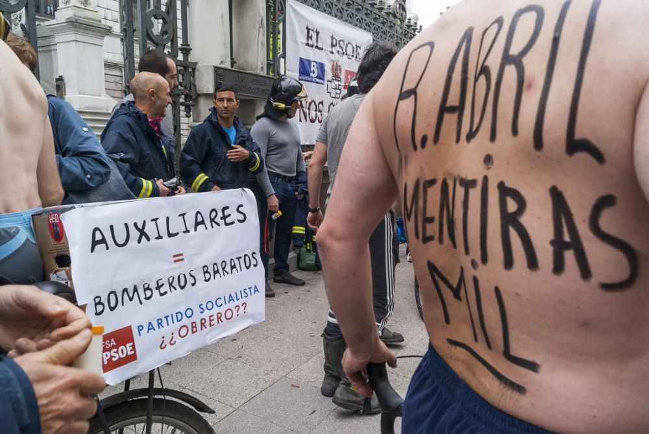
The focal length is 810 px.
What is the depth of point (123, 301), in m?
2.840
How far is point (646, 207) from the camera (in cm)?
197.9
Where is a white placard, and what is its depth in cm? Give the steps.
Position in the image: (166, 275)
Edges: (78, 302), (257, 242)
Span in the image = √((257 - 78)² + (302 - 242)²) = 189 px
Actual span ≈ 69.0 cm
Distance = focal length · actual span / span in the image = 810 · 69.0 / 189 = 295.7 cm
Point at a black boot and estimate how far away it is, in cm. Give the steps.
Position in the image: (332, 363)
Edges: (329, 397), (335, 337)
Span in the image = √((335 - 329)² + (397 - 337)²) = 60 px
Actual span ≈ 30.6 cm
Distance = focal length · actual span / span in the image = 810 · 30.6 / 60 = 413.1 cm
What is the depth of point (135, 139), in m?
4.459
